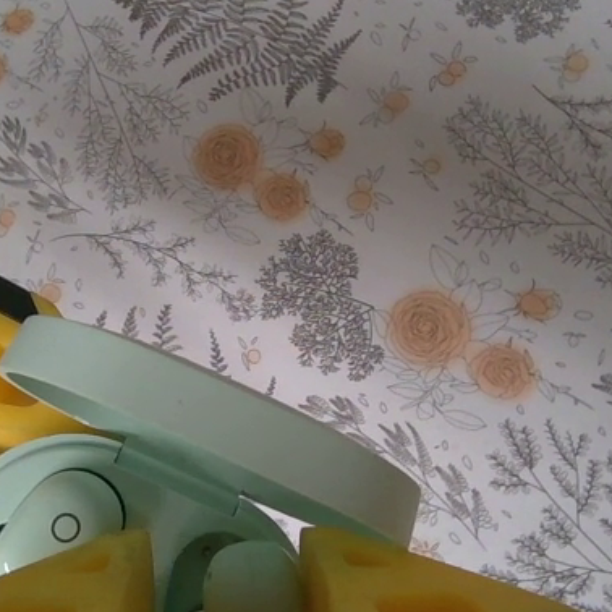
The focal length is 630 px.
Q: Is the earbud near (73,507) leftwards compared to the claw? Yes or no?
A: yes
Q: Find: distance between gripper tips and the charging case near (196,447). [metres] Digits only.
A: 0.030
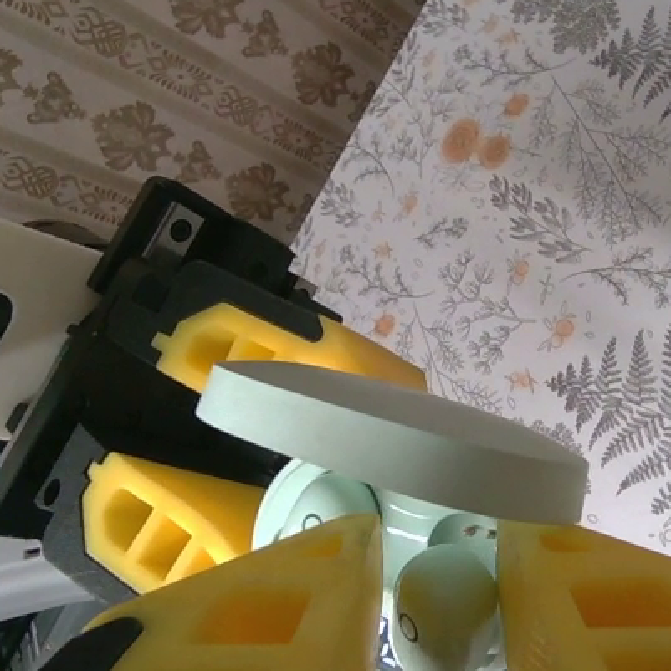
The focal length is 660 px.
Q: Find: distance between gripper tips and the earbud near (444,626). [metres] Digits only.
A: 0.012
